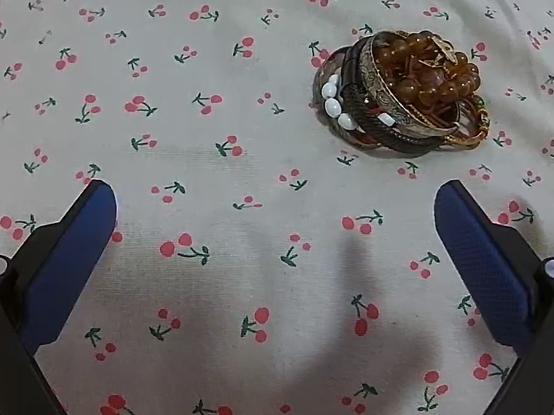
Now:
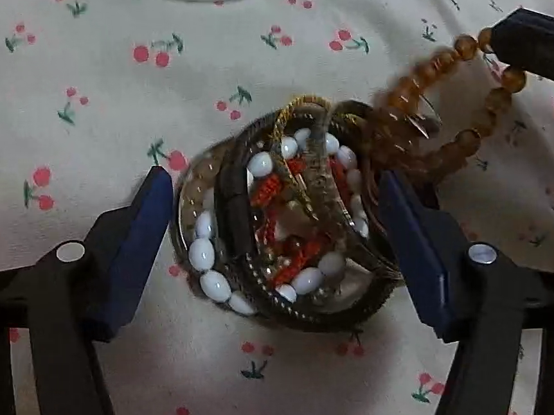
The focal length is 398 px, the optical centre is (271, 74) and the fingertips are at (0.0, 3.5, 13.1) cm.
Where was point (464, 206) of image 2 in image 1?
[505, 117]
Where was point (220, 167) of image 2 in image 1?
[349, 55]
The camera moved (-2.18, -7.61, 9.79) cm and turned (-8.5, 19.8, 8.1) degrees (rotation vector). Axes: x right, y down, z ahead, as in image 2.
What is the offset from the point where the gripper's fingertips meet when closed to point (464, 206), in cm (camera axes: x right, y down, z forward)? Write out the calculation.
In image 1: (505, 117)
Lens distortion: too large to triangulate
Depth by eye: about 14.4 cm
Right of the camera: about 8.0 cm
Down from the camera: about 5.5 cm
From the fingertips = (right, down, depth) - fingertips = (8.0, 5.5, 14.4) - (0.0, 3.5, 13.1) = (8.0, 2.0, 1.3) cm
Would the fingertips close on that exact spot? no
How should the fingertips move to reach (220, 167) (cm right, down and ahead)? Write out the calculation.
In image 1: (349, 55)
Lens distortion: small
Corrected for the turn = (349, 55) rotated by (8.5, -19.8, -8.1) degrees = (203, -6)
Parallax in y = -6 - 167 = -173 px
Pixels from centre = -6 - 74 = -80 px
Depth = (focal length * move down - pixels from centre * move ahead) / parallax = (398 * (-7.61) - (-80) * 9.79) / (-173) = (-3028.78 - (-783.2)) / (-173) = -2245.58 / (-173) = 13.0 cm
Right of the camera = (x - centre x) * depth / focal length = (220 - 271) * 13.0 / 398 = -1.7 cm
Down from the camera = (y - centre y) * depth / focal length = (167 - 74) * 13.0 / 398 = 3.0 cm
From the fingertips = (right, down, depth) - fingertips = (-1.7, 3.0, 13.0) - (0.0, 3.5, 13.1) = (-1.7, -0.5, -0.1) cm
Would the fingertips close on that exact spot? yes
